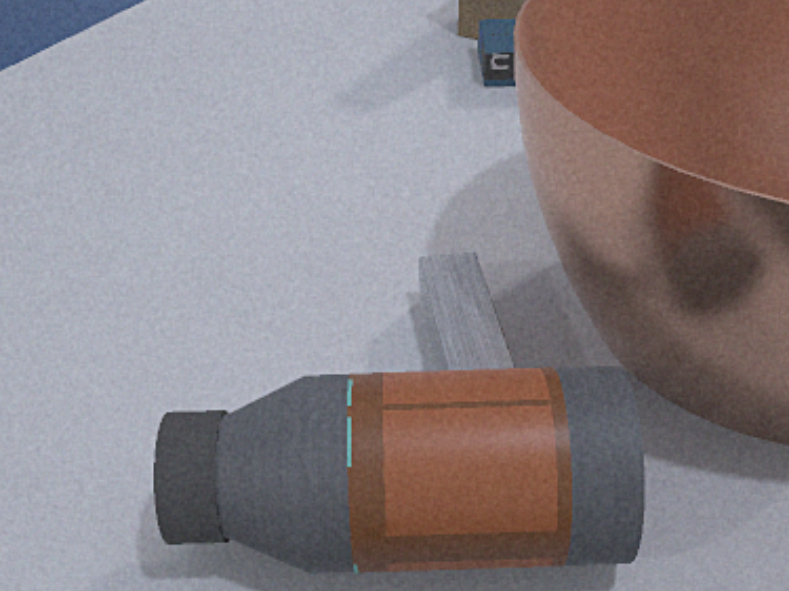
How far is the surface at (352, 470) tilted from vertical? 47 degrees
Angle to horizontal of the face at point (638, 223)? 81 degrees
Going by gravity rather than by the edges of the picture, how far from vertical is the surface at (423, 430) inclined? 67 degrees
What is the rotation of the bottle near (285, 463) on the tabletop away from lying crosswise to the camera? 1 degree
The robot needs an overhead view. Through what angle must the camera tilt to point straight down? 54 degrees
